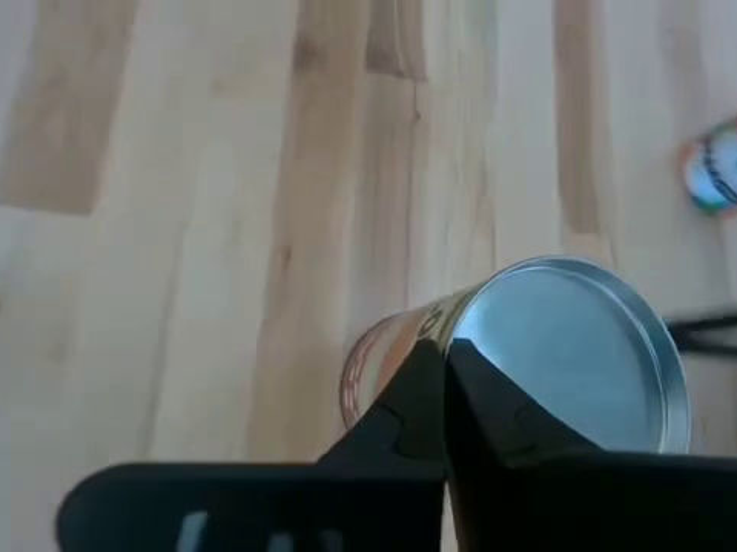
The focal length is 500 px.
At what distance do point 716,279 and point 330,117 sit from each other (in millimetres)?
272

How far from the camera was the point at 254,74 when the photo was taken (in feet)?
0.919

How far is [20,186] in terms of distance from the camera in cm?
24.0

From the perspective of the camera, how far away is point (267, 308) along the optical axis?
253 millimetres

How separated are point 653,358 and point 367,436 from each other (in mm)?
95

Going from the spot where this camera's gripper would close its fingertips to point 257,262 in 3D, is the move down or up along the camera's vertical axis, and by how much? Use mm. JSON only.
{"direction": "up", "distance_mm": 26}

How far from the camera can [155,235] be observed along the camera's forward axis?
0.249m

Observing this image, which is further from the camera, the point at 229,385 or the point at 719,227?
the point at 719,227

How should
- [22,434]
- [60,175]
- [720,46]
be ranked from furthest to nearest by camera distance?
1. [720,46]
2. [60,175]
3. [22,434]

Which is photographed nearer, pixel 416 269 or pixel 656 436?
pixel 656 436

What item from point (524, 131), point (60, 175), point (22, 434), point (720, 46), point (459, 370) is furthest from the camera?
point (720, 46)

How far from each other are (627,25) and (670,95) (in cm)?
6.0

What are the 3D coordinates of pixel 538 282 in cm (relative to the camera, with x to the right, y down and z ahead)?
(4.2, 0.2, 12.3)

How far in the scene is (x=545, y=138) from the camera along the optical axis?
12.42 inches

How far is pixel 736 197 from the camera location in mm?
309

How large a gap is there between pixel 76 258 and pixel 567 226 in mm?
270

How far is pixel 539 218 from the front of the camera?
0.988ft

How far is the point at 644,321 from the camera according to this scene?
4.95 inches

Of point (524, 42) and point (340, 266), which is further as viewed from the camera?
point (524, 42)

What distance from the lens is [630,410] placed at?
0.402 ft

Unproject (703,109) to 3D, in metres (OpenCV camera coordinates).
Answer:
(0.244, -0.121, 0.352)

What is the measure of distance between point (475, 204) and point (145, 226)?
0.589 feet

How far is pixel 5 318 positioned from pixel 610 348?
246mm

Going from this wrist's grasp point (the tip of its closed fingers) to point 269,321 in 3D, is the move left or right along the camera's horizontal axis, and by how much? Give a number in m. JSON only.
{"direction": "left", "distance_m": 0.064}

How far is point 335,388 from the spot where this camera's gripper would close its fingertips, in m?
0.150

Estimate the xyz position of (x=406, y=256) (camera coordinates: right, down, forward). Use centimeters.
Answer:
(2.1, -1.1, 27.7)

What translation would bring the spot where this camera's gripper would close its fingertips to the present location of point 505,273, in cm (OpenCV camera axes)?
(1.9, -2.0, 1.2)
